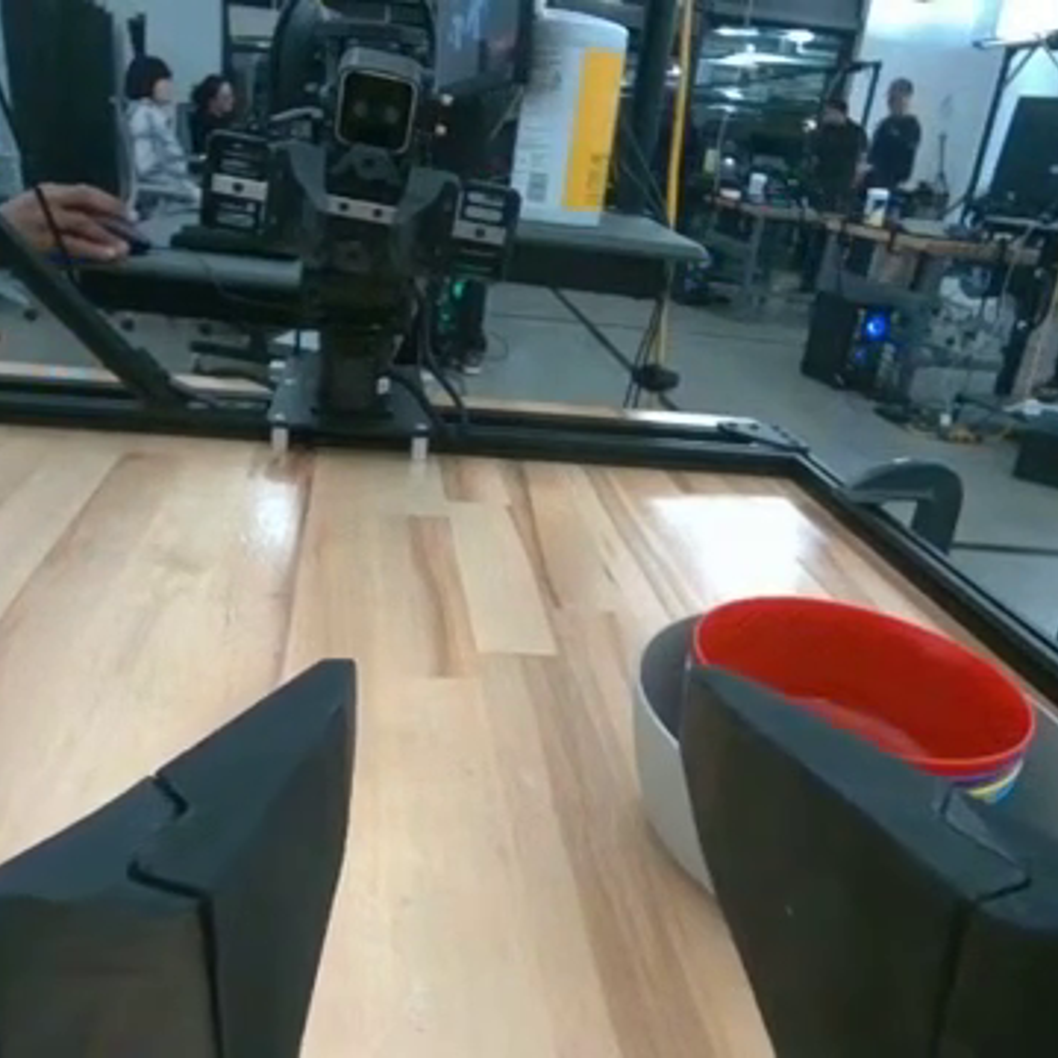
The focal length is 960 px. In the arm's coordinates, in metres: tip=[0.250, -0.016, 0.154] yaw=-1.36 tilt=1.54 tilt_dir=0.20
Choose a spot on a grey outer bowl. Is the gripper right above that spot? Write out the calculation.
Grey outer bowl: at (1053, 803)
Going straight down, the gripper lands: below the image
Gap right in the image ≈ 0.211 m
Gap up in the image ≈ 0.170 m
Image right, in the arm's axes = (cos(yaw), sin(yaw)) = (cos(-1.36), sin(-1.36)) = (0.209, -0.978)
Image up, in the arm's axes = (-sin(yaw), cos(yaw)) = (0.978, 0.209)
Move = gap right * image right + gap up * image up = 0.211 * (0.209, -0.978) + 0.170 * (0.978, 0.209) = (0.210, -0.171) m
Target = tip + move = (0.250, -0.016) + (0.210, -0.171) = (0.460, -0.187) m
Length of the move = sqrt(0.210^2 + (-0.171)^2) = 0.271 m
Lined up (within 0.02 m)? 0.271 >= 0.02, so no
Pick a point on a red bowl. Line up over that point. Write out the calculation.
Red bowl: at (877, 674)
Going straight down, the gripper lands: below the image
Gap right in the image ≈ 0.179 m
Gap up in the image ≈ 0.242 m
Image right, in the arm's axes = (cos(yaw), sin(yaw)) = (cos(-1.36), sin(-1.36)) = (0.209, -0.978)
Image up, in the arm's axes = (-sin(yaw), cos(yaw)) = (0.978, 0.209)
Move = gap right * image right + gap up * image up = 0.179 * (0.209, -0.978) + 0.242 * (0.978, 0.209) = (0.274, -0.124) m
Target = tip + move = (0.250, -0.016) + (0.274, -0.124) = (0.524, -0.140) m
Length of the move = sqrt(0.274^2 + (-0.124)^2) = 0.301 m
Lined up already (within 0.02 m)? 0.301 >= 0.02, so no
